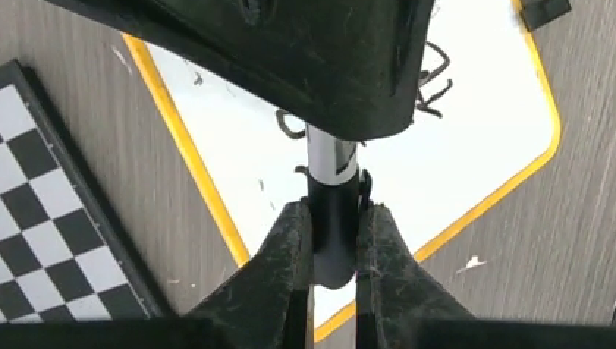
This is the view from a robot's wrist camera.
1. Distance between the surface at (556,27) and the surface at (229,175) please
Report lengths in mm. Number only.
226
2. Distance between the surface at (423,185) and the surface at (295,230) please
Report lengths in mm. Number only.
212
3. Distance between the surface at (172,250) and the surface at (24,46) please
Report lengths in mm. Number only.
195
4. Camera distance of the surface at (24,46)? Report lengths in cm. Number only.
49.0
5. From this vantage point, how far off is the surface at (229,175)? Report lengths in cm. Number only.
27.2
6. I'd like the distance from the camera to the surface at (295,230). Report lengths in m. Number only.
0.119
